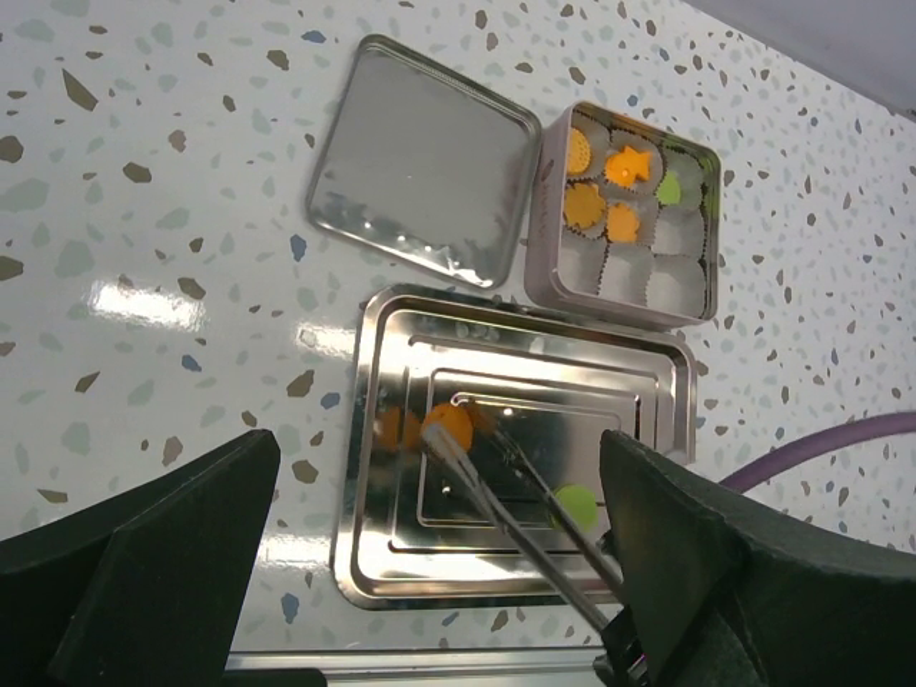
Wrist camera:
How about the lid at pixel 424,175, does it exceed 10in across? no
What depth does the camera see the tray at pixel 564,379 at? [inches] approximately 21in
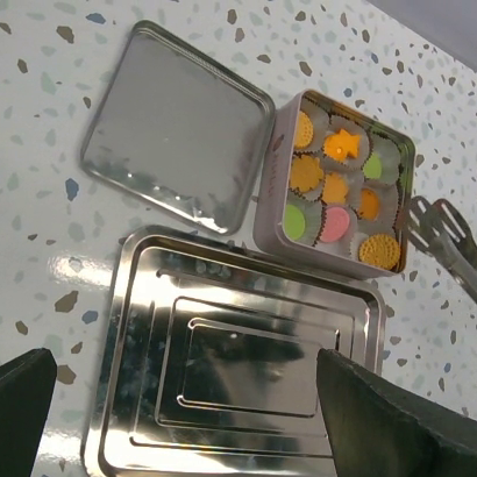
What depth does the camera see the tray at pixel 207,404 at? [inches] approximately 19in
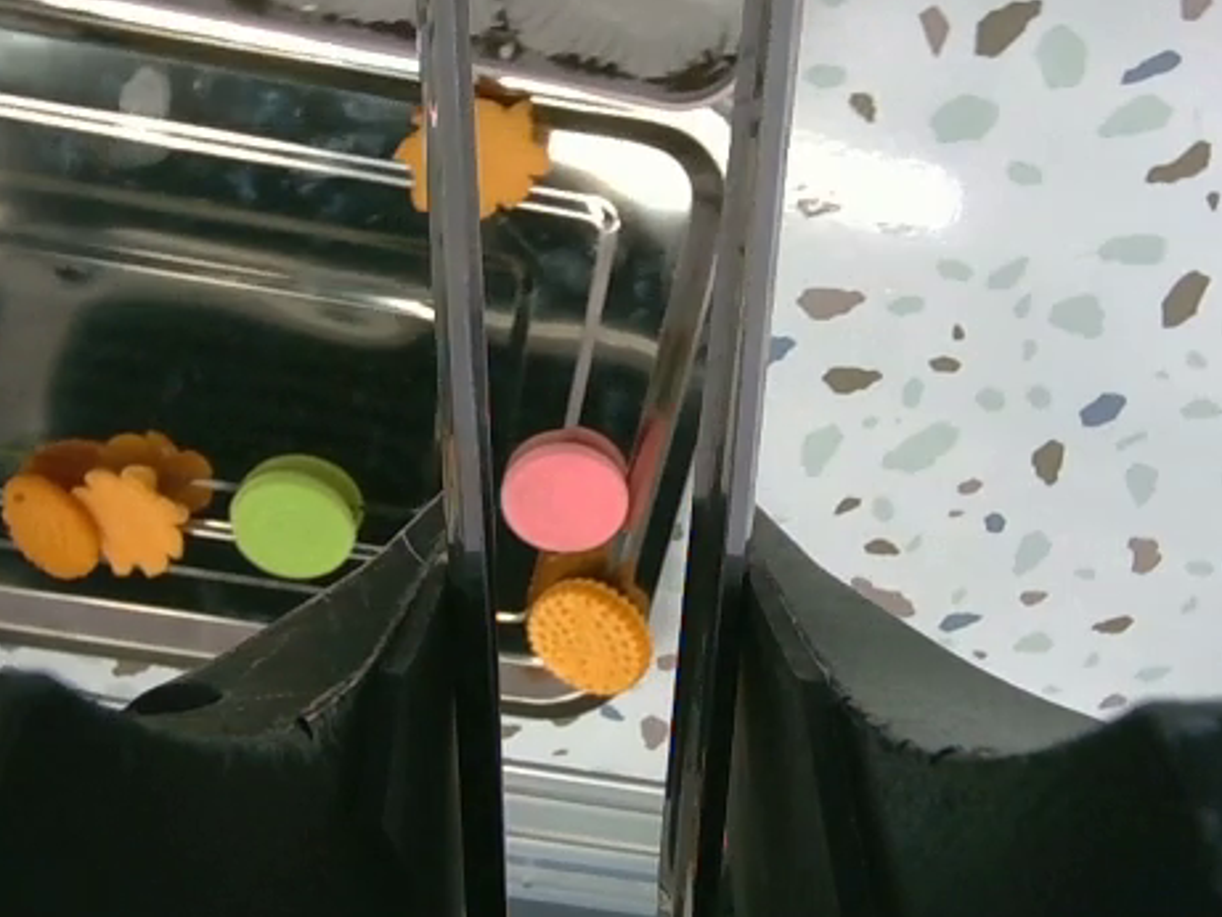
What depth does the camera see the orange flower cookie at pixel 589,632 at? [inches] approximately 15in
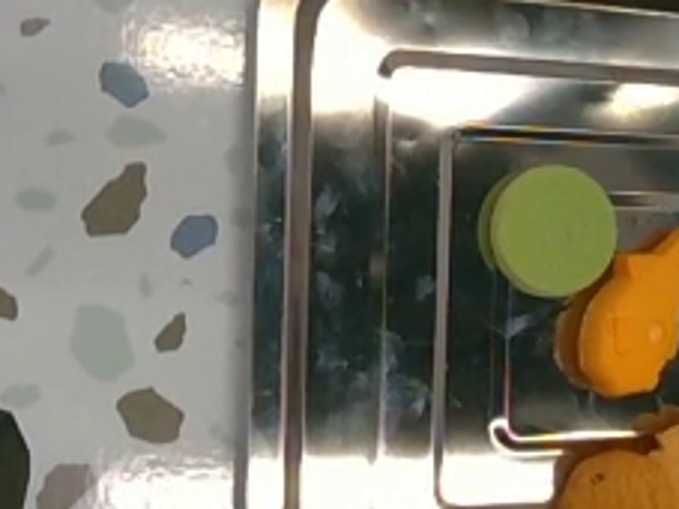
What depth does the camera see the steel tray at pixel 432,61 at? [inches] approximately 15in
